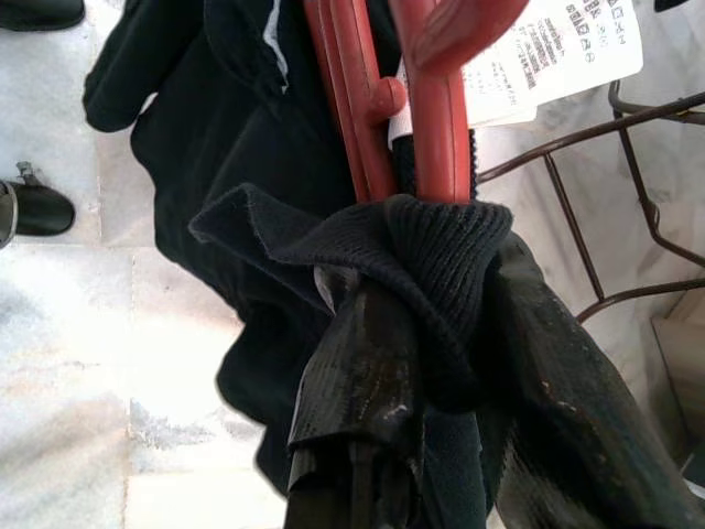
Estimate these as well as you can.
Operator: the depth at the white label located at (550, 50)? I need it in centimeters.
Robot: around 12.7 cm
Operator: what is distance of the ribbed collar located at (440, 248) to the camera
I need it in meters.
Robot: around 0.067 m
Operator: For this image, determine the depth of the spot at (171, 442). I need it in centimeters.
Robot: around 73.4 cm
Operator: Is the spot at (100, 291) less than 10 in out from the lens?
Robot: no
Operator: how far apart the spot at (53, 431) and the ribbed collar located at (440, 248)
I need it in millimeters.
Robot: around 773 mm
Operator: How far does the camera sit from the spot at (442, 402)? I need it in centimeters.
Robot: around 7.1 cm
